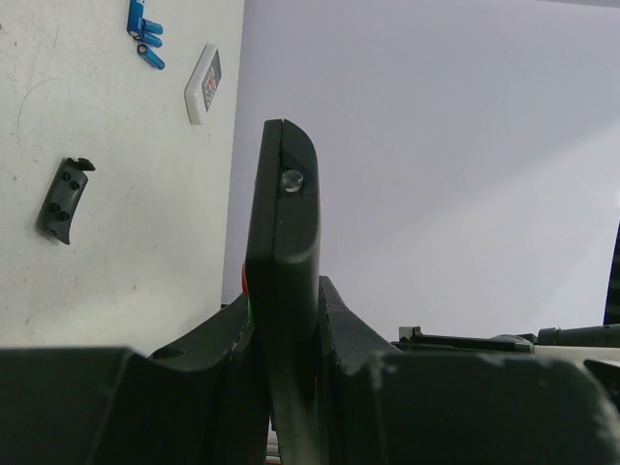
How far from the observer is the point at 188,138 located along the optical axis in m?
0.51

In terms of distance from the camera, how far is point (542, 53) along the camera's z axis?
0.83 metres

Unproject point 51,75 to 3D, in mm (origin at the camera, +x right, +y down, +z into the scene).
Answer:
(-163, -103, 240)

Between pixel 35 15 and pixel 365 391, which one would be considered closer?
pixel 365 391

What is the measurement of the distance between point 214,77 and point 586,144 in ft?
2.64

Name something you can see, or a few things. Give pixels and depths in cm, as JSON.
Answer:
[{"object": "cover", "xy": [63, 199], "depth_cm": 25.7}]

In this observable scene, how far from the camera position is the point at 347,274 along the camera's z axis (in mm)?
835

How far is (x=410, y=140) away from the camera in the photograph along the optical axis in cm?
83.2

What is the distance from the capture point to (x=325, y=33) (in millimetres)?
829

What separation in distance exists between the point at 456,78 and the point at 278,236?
0.90 meters

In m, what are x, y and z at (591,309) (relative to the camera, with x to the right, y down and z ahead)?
(0.634, 0.163, 0.842)

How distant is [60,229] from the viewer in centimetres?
25.1

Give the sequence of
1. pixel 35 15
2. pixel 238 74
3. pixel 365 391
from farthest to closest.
pixel 238 74, pixel 35 15, pixel 365 391

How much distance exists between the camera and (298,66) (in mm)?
829

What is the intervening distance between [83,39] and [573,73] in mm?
959

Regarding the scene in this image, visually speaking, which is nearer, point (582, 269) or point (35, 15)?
point (35, 15)

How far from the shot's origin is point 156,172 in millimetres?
416

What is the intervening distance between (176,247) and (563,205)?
816 mm
